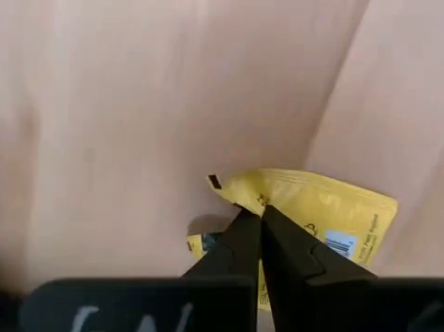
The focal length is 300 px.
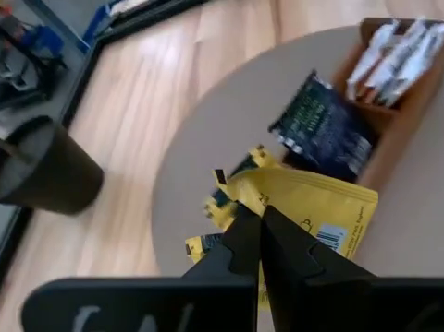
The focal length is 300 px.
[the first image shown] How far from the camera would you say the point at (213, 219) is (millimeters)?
112 millimetres
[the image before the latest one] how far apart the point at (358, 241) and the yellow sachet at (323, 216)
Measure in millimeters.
17 millimetres
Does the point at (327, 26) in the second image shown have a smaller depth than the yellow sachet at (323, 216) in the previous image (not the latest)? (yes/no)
No
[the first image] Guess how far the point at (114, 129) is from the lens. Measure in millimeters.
101 millimetres
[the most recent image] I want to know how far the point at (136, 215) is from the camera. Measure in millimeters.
365 millimetres
